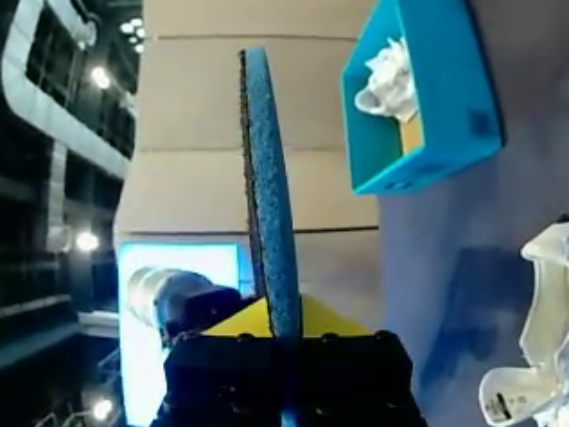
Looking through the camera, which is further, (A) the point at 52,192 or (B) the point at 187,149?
(A) the point at 52,192

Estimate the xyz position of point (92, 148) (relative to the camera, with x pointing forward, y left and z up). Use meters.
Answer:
(5.716, 3.236, 1.009)

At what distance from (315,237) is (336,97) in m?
1.03

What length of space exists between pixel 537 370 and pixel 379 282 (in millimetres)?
1905

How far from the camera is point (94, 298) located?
6.01 m

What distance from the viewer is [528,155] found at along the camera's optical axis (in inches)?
17.21

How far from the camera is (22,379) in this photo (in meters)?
4.22

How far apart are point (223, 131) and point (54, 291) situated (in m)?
4.86

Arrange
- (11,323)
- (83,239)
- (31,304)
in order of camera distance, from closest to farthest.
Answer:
(11,323) < (31,304) < (83,239)

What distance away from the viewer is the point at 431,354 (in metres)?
0.74

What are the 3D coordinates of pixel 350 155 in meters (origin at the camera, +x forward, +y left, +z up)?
(0.844, -0.151, 0.131)

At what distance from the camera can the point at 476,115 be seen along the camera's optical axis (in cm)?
49.0

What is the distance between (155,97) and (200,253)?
1.16m

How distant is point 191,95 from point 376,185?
6.537 feet

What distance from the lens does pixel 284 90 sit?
8.087 ft

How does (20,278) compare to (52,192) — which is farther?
(52,192)

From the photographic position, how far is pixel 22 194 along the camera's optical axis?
4.56m

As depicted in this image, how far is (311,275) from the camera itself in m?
2.12

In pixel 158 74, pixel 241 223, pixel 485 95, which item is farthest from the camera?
pixel 158 74

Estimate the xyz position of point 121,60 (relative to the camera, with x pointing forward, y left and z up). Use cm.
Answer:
(557.9, 278.9, 250.5)

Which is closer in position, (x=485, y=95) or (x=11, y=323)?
(x=485, y=95)

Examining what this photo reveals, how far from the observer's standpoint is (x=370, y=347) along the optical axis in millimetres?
86

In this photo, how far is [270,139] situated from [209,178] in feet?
7.33
